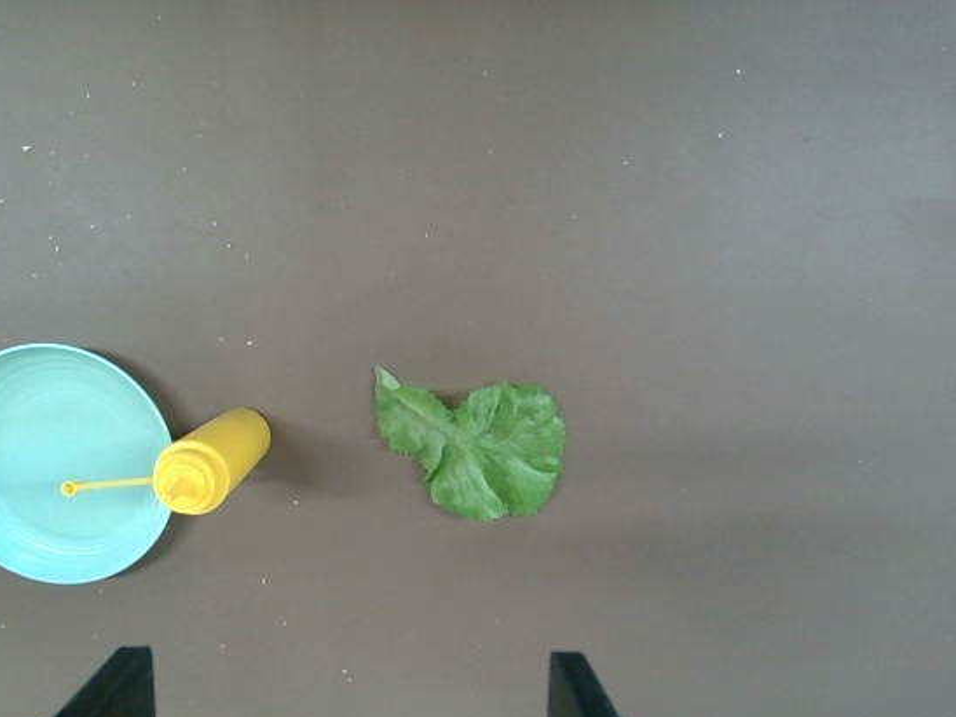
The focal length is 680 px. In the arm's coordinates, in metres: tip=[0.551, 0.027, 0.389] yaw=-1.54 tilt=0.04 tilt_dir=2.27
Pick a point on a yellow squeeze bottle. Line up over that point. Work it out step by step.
Yellow squeeze bottle: at (210, 461)
Going straight down, the gripper lands at: (400, 427)
Error right in the picture ~ -0.111 m
Error up in the picture ~ 0.001 m
Picture right, in the arm's axes = (cos(yaw), sin(yaw)) = (cos(-1.54), sin(-1.54)) = (0.031, -1.000)
Picture up, in the arm's axes = (-sin(yaw), cos(yaw)) = (1.000, 0.031)
Move = error right * picture right + error up * picture up = -0.111 * (0.031, -1.000) + 0.001 * (1.000, 0.031) = (-0.002, 0.111) m
Goal = tip + move = (0.551, 0.027) + (-0.002, 0.111) = (0.549, 0.138) m
Distance to move = sqrt((-0.002)**2 + 0.111**2) = 0.111 m
Lined up before the move (within 0.02 m)? 0.111 >= 0.02, so no
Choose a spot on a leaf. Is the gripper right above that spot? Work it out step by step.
Leaf: at (489, 452)
Going straight down, the gripper lands at: (400, 427)
Error right in the picture ~ 0.071 m
Error up in the picture ~ -0.020 m
Picture right, in the arm's axes = (cos(yaw), sin(yaw)) = (cos(-1.54), sin(-1.54)) = (0.031, -1.000)
Picture up, in the arm's axes = (-sin(yaw), cos(yaw)) = (1.000, 0.031)
Move = error right * picture right + error up * picture up = 0.071 * (0.031, -1.000) + (-0.020) * (1.000, 0.031) = (-0.018, -0.072) m
Goal = tip + move = (0.551, 0.027) + (-0.018, -0.072) = (0.533, -0.045) m
Distance to move = sqrt((-0.018)**2 + (-0.072)**2) = 0.074 m
Lined up (within 0.02 m)? 0.074 >= 0.02, so no
